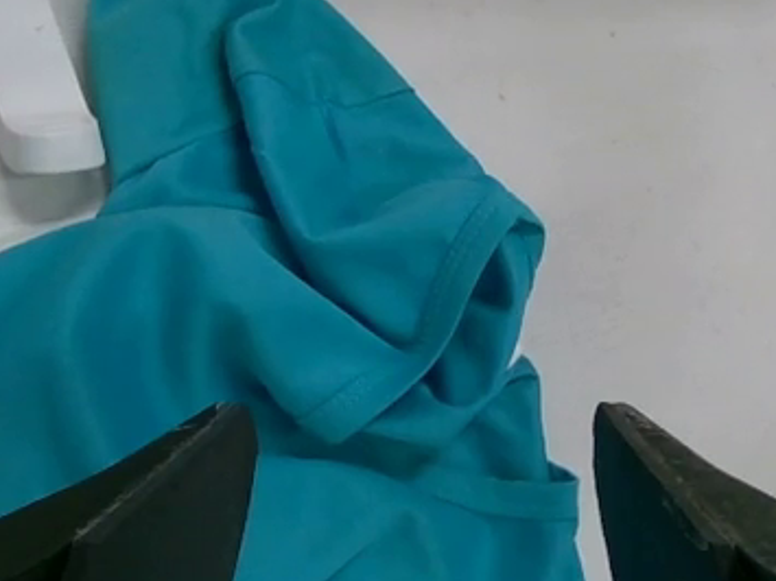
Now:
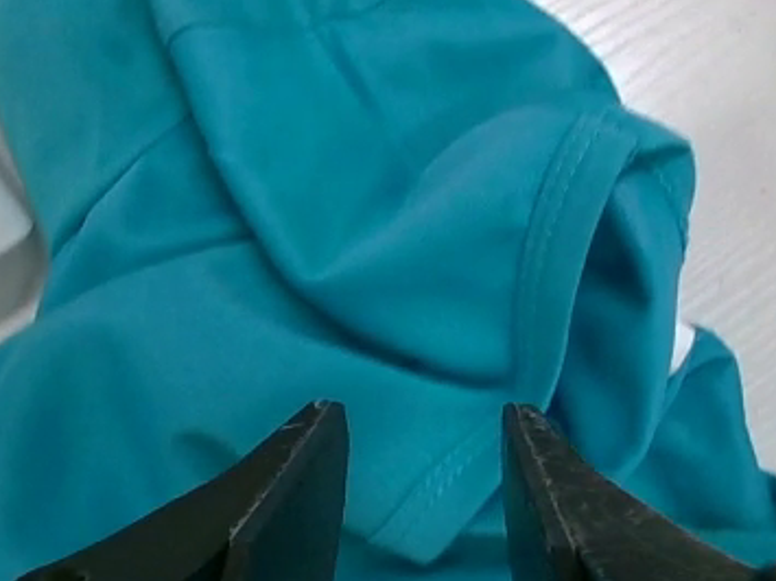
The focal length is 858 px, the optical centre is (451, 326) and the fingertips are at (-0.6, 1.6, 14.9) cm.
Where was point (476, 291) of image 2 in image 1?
[409, 276]
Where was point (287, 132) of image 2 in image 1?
[299, 156]
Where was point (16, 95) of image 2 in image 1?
[120, 75]
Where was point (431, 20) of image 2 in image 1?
[391, 125]
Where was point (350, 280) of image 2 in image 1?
[333, 247]
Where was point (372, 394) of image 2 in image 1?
[327, 322]
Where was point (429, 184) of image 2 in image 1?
[388, 209]
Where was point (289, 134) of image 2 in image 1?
[300, 157]
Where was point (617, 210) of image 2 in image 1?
[501, 250]
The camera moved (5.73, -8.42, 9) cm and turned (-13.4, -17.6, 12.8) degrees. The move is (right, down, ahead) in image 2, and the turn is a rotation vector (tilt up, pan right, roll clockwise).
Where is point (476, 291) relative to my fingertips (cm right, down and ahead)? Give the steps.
Match in image 1: (409, 276)
Lens distortion: small
Corrected for the turn = (409, 276) rotated by (13.4, 17.6, -12.8) degrees = (646, 44)
Parallax in y = 44 - 291 = -247 px
Pixels from centre = 44 - 326 = -282 px
Depth = (focal length * move down - pixels from centre * move ahead) / parallax = (858 * (-8.42) - (-282) * 9) / (-247) = (-7224.36 - (-2538)) / (-247) = -4686.36 / (-247) = 19.0 cm
Right of the camera = (x - centre x) * depth / focal length = (476 - 451) * 19.0 / 858 = 0.6 cm
Down from the camera = (y - centre y) * depth / focal length = (291 - 326) * 19.0 / 858 = -0.8 cm
From the fingertips = (right, down, depth) - fingertips = (0.6, -0.8, 19.0) - (-0.6, 1.6, 14.9) = (1.2, -2.4, 4.1) cm
Would the fingertips close on that exact spot? no
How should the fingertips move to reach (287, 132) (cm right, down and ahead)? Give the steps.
Match in image 1: (299, 156)
Lens distortion: small
Corrected for the turn = (299, 156) rotated by (13.4, 17.6, -12.8) degrees = (503, -51)
Parallax in x = 503 - 287 = 216 px
Pixels from centre = 503 - 451 = 52 px
Depth = (focal length * move right - pixels from centre * move ahead) / parallax = (858 * 5.73 - 52 * 9) / 216 = (4916.34 - 468) / 216 = 4448.34 / 216 = 20.6 cm
Right of the camera = (x - centre x) * depth / focal length = (287 - 451) * 20.6 / 858 = -3.9 cm
Down from the camera = (y - centre y) * depth / focal length = (132 - 326) * 20.6 / 858 = -4.7 cm
From the fingertips = (right, down, depth) - fingertips = (-3.9, -4.7, 20.6) - (-0.6, 1.6, 14.9) = (-3.3, -6.3, 5.7) cm
Would the fingertips close on that exact spot? no
